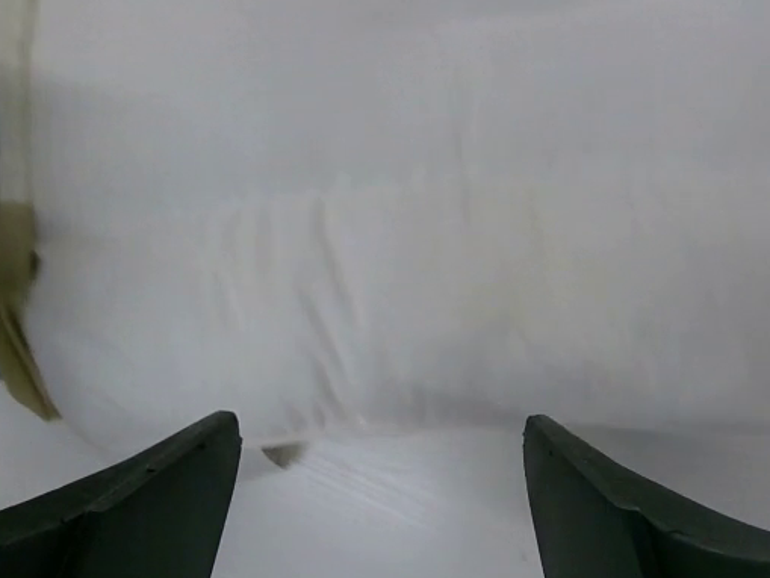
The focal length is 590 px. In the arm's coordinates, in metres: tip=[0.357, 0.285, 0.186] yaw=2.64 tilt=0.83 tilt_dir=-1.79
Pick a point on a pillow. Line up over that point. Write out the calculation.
Pillow: at (434, 250)
Going straight down, the gripper lands at: (470, 375)
Error right in the image ~ -0.016 m
Error up in the image ~ 0.054 m
Image right, in the arm's axes = (cos(yaw), sin(yaw)) = (cos(2.64), sin(2.64)) = (-0.877, 0.481)
Image up, in the arm's axes = (-sin(yaw), cos(yaw)) = (-0.481, -0.877)
Move = error right * image right + error up * image up = -0.016 * (-0.877, 0.481) + 0.054 * (-0.481, -0.877) = (-0.012, -0.055) m
Goal = tip + move = (0.357, 0.285) + (-0.012, -0.055) = (0.345, 0.230) m
Distance to move = sqrt((-0.012)**2 + (-0.055)**2) = 0.056 m
Lined up already (within 0.02 m)? 0.056 >= 0.02, so no
